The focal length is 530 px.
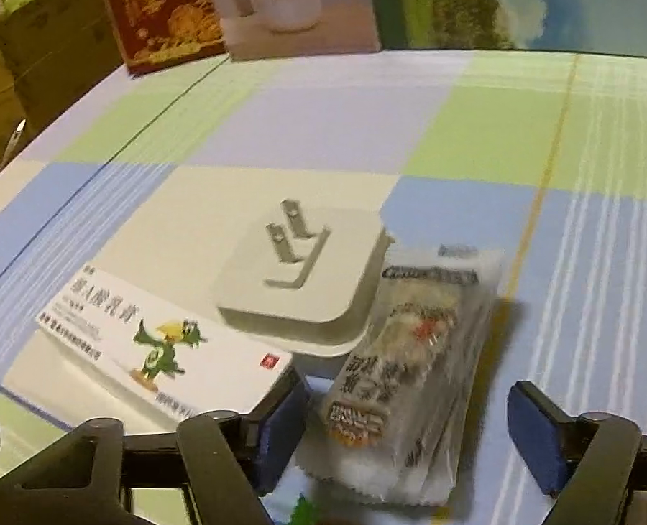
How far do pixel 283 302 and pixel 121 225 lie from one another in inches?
6.23

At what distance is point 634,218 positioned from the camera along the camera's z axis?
0.203m

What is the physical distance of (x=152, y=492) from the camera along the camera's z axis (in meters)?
0.162

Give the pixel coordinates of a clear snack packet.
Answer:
[409, 377]

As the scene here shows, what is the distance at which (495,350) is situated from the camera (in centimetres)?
17.9

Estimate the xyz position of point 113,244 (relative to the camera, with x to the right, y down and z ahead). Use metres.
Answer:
(-0.117, -0.010, 0.285)

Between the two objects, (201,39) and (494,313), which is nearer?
(494,313)

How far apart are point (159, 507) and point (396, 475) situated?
0.082m

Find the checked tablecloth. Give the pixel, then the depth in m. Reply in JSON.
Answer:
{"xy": [609, 212], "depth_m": 0.210}

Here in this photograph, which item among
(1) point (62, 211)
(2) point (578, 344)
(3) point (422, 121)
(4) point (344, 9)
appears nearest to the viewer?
(2) point (578, 344)

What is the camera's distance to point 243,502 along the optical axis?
7.0 centimetres

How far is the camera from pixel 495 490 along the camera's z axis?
14.4cm

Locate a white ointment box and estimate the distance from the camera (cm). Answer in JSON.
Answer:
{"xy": [157, 341], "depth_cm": 18.6}

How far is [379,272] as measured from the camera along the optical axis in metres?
0.192

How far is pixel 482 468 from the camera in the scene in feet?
0.493

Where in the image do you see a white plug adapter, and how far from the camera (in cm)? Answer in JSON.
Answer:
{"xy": [301, 276], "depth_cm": 18.6}

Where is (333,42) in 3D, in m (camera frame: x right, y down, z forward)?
(0.004, -0.165, 0.384)

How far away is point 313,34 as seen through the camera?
38.4 cm

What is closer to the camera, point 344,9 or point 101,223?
point 101,223

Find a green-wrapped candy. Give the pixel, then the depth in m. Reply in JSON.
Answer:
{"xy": [305, 521], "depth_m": 0.150}

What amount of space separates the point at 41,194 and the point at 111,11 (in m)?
0.186

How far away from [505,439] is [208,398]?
0.093m
